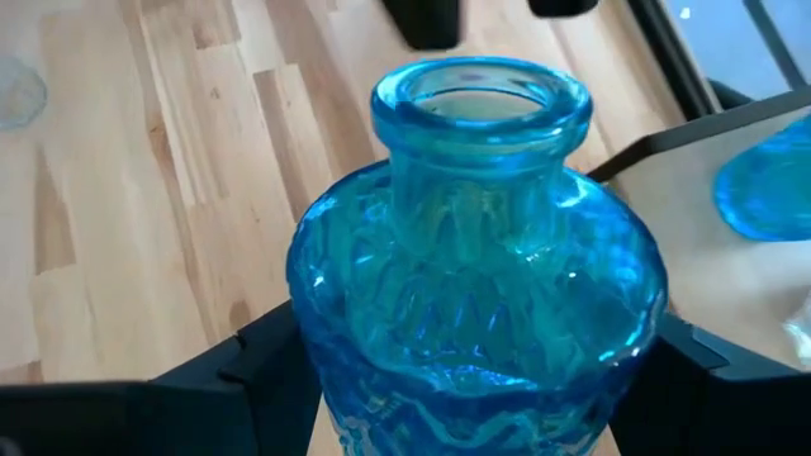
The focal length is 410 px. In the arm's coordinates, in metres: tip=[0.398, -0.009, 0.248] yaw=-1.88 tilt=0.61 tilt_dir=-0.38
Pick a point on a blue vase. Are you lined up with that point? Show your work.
Blue vase: at (477, 304)
Spot straight below the gripper: (453, 297)
Gap right in the picture ≈ -0.003 m
Gap up in the picture ≈ -0.005 m
Picture right, in the arm's axes = (cos(yaw), sin(yaw)) = (cos(-1.88), sin(-1.88)) = (-0.304, -0.953)
Picture up, in the arm's axes = (-sin(yaw), cos(yaw)) = (0.953, -0.304)
Move = gap right × picture right + gap up × picture up = -0.003 × (-0.304, -0.953) + (-0.005) × (0.953, -0.304) = (-0.004, 0.004) m
Target = tip + move = (0.398, -0.009) + (-0.004, 0.004) = (0.394, -0.005) m
Distance to move = √((-0.004)² + 0.004²) = 0.006 m
Lined up (within 0.02 m)? 0.006 < 0.02, so yes
